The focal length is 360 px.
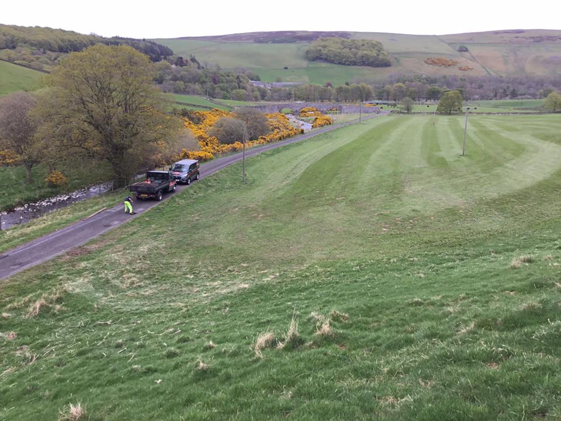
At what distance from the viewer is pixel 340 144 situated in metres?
57.2

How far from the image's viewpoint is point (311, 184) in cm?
3606

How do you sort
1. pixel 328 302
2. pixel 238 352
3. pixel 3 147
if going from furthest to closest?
1. pixel 3 147
2. pixel 328 302
3. pixel 238 352

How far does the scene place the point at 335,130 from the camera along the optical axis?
258 ft

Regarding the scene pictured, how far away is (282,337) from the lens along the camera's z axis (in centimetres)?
952

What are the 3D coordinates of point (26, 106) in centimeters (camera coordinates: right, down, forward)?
(-3461, -1414, 4944)

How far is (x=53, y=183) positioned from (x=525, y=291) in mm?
51736

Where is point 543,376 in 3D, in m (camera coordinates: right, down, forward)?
(4.14, 2.61, 5.70)

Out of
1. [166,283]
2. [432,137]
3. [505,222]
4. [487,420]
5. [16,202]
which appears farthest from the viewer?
[432,137]

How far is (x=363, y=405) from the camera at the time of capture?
19.8ft

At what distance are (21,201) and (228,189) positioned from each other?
81.6 feet

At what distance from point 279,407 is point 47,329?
10944 mm

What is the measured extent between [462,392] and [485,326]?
124 inches

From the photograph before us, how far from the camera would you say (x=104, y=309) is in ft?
48.4

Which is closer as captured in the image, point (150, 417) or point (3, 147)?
point (150, 417)

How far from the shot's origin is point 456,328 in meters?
8.59

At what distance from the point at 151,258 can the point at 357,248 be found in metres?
11.7

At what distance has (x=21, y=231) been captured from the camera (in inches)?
1011

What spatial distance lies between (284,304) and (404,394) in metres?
7.40

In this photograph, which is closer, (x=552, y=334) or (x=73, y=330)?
(x=552, y=334)

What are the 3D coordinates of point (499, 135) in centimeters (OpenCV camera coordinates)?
(3443, -1172, 5706)

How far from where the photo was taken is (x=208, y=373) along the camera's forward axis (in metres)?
8.15

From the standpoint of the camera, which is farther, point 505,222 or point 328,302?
point 505,222
